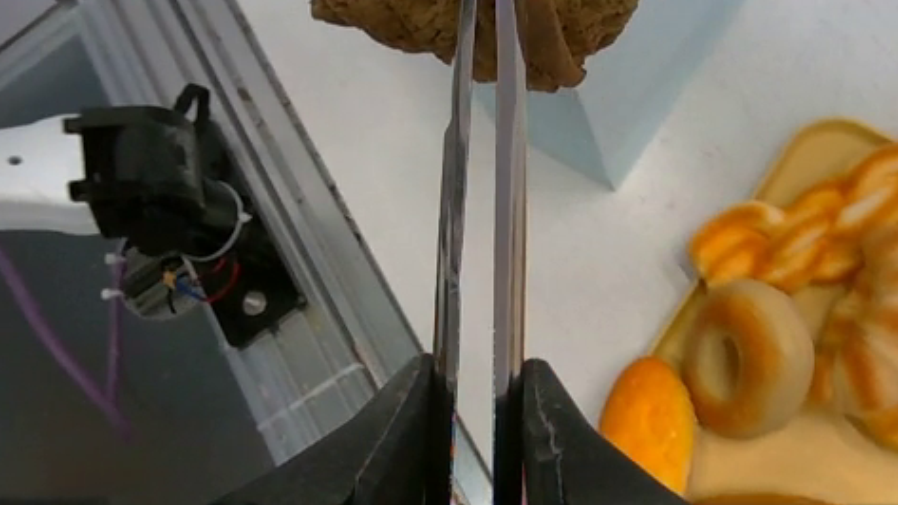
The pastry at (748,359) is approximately 7.5 centimeters in width.
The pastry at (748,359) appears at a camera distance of 41.4 centimeters.
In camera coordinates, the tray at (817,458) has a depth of 46.2 centimeters.
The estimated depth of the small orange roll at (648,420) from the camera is 44.2 centimeters.
